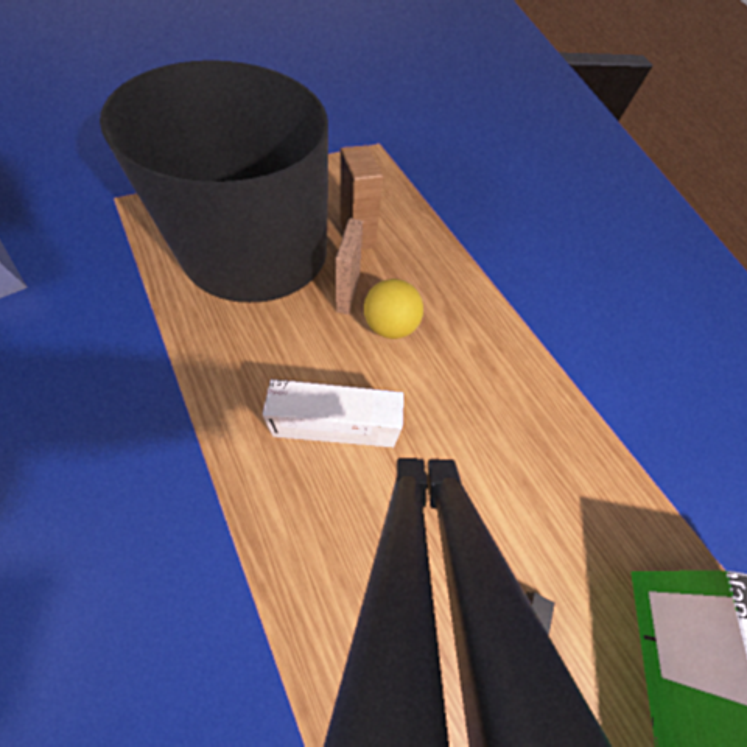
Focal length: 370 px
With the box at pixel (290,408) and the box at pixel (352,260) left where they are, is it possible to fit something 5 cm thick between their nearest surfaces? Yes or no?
yes
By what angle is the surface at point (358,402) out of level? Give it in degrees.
0
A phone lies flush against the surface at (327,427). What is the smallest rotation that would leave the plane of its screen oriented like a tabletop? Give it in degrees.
89
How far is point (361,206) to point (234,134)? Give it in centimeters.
10
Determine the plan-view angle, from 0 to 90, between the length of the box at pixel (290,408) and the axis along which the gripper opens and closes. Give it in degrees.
1
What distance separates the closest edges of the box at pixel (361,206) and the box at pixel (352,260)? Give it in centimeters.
2
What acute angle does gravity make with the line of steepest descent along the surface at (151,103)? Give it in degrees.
2
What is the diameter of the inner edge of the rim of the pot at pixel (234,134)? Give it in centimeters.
11
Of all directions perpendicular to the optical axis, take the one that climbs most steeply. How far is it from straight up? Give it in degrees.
62
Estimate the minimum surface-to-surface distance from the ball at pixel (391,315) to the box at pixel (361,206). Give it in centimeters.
5
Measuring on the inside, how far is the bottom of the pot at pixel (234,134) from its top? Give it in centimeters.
9
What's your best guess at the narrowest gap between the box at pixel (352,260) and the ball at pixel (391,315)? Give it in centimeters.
1
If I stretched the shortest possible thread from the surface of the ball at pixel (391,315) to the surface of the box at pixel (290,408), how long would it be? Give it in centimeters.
5
